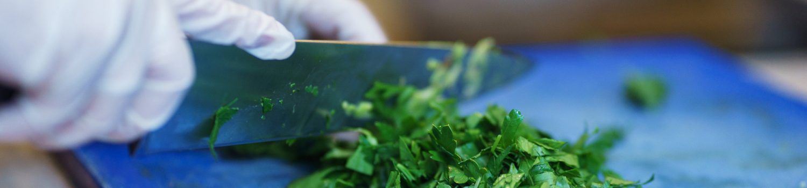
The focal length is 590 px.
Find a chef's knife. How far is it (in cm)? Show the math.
Position in the image: (293, 95)
Edge pixels: (138, 144), (525, 59)
Size in pixels = √((525 - 138)² + (144 - 59)²) = 396 px
Physical size ≈ 19.0 cm
Depth = focal length × physical size / size in pixels = 590 × 19.0 / 396 = 28.3 cm
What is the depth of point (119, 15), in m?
0.202
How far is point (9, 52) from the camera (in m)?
0.193
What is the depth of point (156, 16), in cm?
21.8
